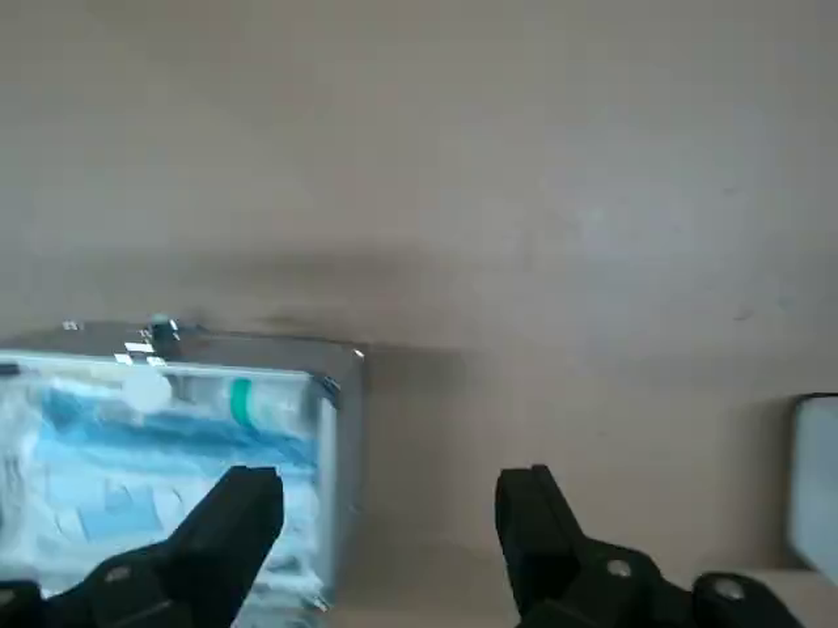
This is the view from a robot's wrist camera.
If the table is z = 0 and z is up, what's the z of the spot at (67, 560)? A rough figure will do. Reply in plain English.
The spot at (67, 560) is 111 millimetres above the table.
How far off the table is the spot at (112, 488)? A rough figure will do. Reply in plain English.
The spot at (112, 488) is 111 millimetres above the table.
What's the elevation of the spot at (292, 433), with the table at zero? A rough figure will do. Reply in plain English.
Relative to the table, the height of the spot at (292, 433) is 105 millimetres.
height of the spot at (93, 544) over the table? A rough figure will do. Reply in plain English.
Relative to the table, the height of the spot at (93, 544) is 113 millimetres.
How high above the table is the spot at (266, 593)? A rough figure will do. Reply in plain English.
Relative to the table, the height of the spot at (266, 593) is 109 millimetres.
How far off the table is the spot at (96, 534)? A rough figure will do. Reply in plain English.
The spot at (96, 534) is 113 millimetres above the table.
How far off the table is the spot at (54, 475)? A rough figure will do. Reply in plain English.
Measured up from the table, the spot at (54, 475) is at 108 millimetres.
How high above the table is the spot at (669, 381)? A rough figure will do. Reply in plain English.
Measured up from the table, the spot at (669, 381) is at 0 millimetres.
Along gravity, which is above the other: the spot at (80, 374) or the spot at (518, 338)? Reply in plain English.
Of the spot at (80, 374) and the spot at (518, 338), the spot at (80, 374) is higher.
